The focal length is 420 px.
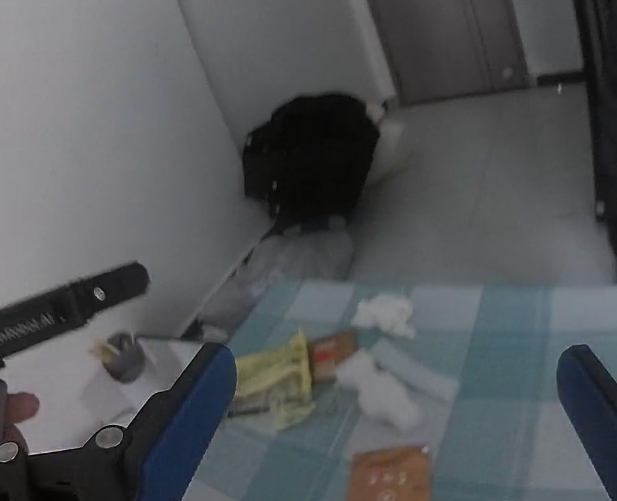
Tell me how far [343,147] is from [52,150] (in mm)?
849

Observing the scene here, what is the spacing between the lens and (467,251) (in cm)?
112.6

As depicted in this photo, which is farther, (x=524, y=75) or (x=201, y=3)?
(x=524, y=75)

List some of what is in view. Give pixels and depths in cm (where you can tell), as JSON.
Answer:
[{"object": "orange-brown packet", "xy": [388, 485], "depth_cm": 26.9}, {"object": "yellow wrapper", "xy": [276, 373], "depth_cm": 39.7}, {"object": "white wad", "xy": [388, 393], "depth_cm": 31.7}, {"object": "teal checked cloth", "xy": [578, 336]}, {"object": "crumpled white tissue", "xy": [384, 313], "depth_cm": 38.6}]

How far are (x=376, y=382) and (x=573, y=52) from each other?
2378 millimetres

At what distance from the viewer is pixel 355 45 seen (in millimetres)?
2255

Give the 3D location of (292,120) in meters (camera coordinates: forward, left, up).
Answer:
(1.264, 0.059, 0.400)

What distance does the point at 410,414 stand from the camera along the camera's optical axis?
0.297m

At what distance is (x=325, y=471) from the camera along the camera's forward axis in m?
0.305

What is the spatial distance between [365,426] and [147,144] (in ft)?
3.507

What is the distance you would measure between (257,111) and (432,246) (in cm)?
85.0

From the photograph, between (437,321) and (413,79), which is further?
(413,79)

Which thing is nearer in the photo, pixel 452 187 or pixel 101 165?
pixel 101 165

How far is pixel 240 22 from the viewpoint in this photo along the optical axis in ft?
4.788

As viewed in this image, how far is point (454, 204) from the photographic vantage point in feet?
4.449

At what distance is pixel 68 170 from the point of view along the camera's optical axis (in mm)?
939

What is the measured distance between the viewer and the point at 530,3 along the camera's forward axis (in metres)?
1.772

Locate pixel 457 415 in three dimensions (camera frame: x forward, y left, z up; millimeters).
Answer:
(294, -111, -131)
